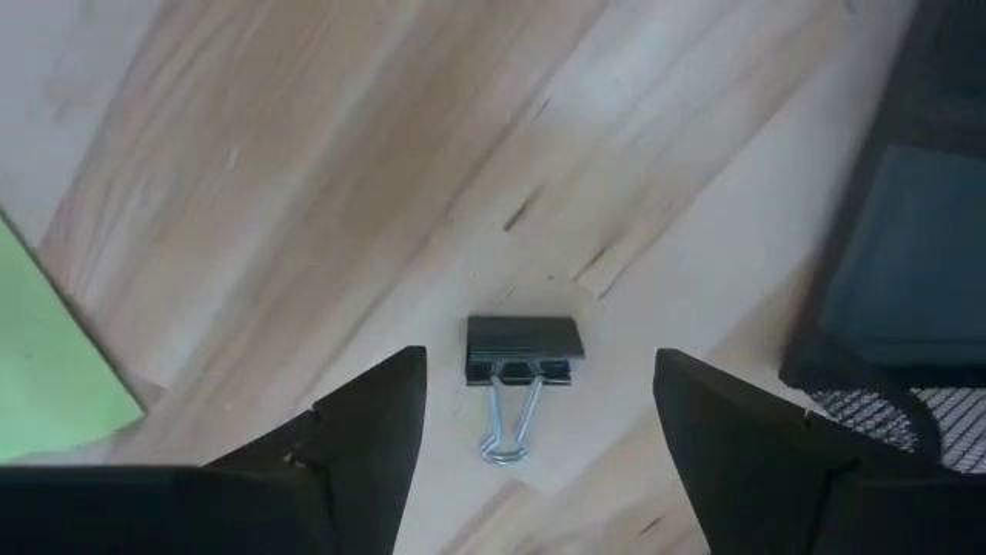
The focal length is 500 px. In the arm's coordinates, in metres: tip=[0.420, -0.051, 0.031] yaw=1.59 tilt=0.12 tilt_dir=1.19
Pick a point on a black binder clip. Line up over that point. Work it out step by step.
Black binder clip: at (524, 353)
Where the gripper would land: (514, 288)
Gap right in the picture ≈ 0.002 m
Gap up in the picture ≈ -0.015 m
Picture right, in the arm's axes = (cos(yaw), sin(yaw)) = (cos(1.59), sin(1.59)) = (-0.019, 1.000)
Picture up, in the arm's axes = (-sin(yaw), cos(yaw)) = (-1.000, -0.019)
Move = gap right * picture right + gap up * picture up = 0.002 * (-0.019, 1.000) + (-0.015) * (-1.000, -0.019) = (0.015, 0.002) m
Goal = tip + move = (0.420, -0.051) + (0.015, 0.002) = (0.435, -0.049) m
Distance to move = sqrt(0.015^2 + 0.002^2) = 0.015 m
Lined up before the move (within 0.02 m)? 0.015 < 0.02, so yes
